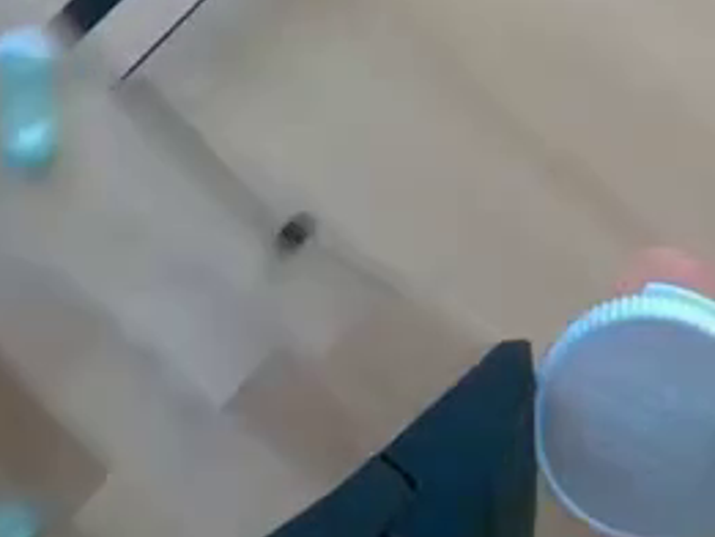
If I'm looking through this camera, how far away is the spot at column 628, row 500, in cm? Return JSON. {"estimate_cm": 9.2}
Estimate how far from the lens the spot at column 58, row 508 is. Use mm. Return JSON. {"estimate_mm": 412}
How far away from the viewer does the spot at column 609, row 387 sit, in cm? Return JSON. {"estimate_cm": 9.1}
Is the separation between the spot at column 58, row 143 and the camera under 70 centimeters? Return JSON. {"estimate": true}
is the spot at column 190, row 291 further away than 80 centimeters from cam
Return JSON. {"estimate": false}
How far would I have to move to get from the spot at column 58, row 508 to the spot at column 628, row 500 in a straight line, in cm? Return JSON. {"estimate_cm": 36.1}
